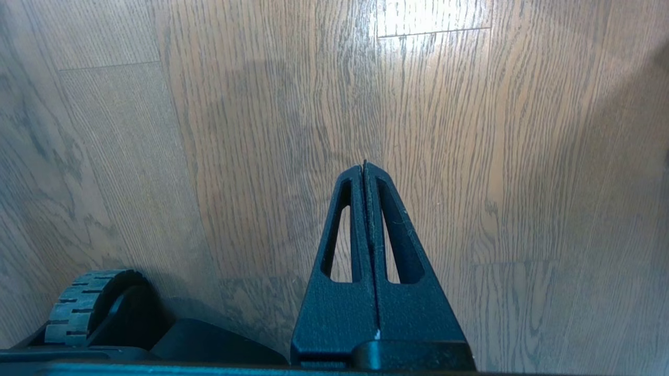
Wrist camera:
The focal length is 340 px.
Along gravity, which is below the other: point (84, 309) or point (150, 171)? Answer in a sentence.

Of point (84, 309) and point (150, 171), point (150, 171) is lower.

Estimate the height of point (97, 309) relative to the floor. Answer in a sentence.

Measured up from the floor, point (97, 309) is at 9.7cm.

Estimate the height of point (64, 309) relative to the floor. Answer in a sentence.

Measured up from the floor, point (64, 309) is at 10.4cm.

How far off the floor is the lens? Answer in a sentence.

The camera is 41.3cm above the floor.

